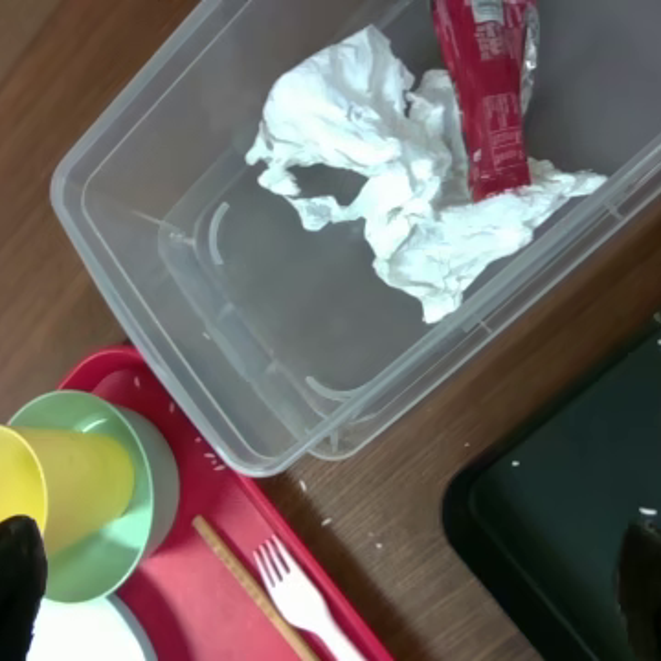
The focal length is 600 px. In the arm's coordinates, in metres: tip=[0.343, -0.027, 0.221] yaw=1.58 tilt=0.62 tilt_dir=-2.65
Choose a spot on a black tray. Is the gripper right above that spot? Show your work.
Black tray: at (544, 504)
Where the gripper would land: (468, 443)
Offset right in the picture: about 0.037 m
Offset up in the picture: about -0.029 m
Picture right, in the arm's axes = (cos(yaw), sin(yaw)) = (cos(1.58), sin(1.58)) = (-0.009, 1.000)
Picture up, in the arm's axes = (-sin(yaw), cos(yaw)) = (-1.000, -0.009)
Move = offset right * picture right + offset up * picture up = 0.037 * (-0.009, 1.000) + (-0.029) * (-1.000, -0.009) = (0.029, 0.037) m
New position = tip + move = (0.343, -0.027) + (0.029, 0.037) = (0.372, 0.010) m
Distance to move = sqrt(0.029^2 + 0.037^2) = 0.047 m
Lined up (within 0.02 m)? 0.047 >= 0.02, so no
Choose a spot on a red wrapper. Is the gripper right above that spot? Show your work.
Red wrapper: at (483, 81)
Where the gripper would land: (468, 443)
Offset right in the picture: about 0.015 m
Offset up in the picture: about 0.177 m
Picture right, in the arm's axes = (cos(yaw), sin(yaw)) = (cos(1.58), sin(1.58)) = (-0.009, 1.000)
Picture up, in the arm's axes = (-sin(yaw), cos(yaw)) = (-1.000, -0.009)
Move = offset right * picture right + offset up * picture up = 0.015 * (-0.009, 1.000) + 0.177 * (-1.000, -0.009) = (-0.177, 0.013) m
New position = tip + move = (0.343, -0.027) + (-0.177, 0.013) = (0.166, -0.014) m
Distance to move = sqrt((-0.177)^2 + 0.013^2) = 0.177 m
Lined up (within 0.02 m)? 0.177 >= 0.02, so no
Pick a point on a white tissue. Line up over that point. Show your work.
White tissue: at (336, 122)
Where the gripper would land: (468, 443)
Offset right in the picture: about -0.053 m
Offset up in the picture: about 0.154 m
Picture right, in the arm's axes = (cos(yaw), sin(yaw)) = (cos(1.58), sin(1.58)) = (-0.009, 1.000)
Picture up, in the arm's axes = (-sin(yaw), cos(yaw)) = (-1.000, -0.009)
Move = offset right * picture right + offset up * picture up = -0.053 * (-0.009, 1.000) + 0.154 * (-1.000, -0.009) = (-0.154, -0.054) m
New position = tip + move = (0.343, -0.027) + (-0.154, -0.054) = (0.189, -0.081) m
Distance to move = sqrt((-0.154)^2 + (-0.054)^2) = 0.163 m
Already lined up (within 0.02 m)? 0.163 >= 0.02, so no
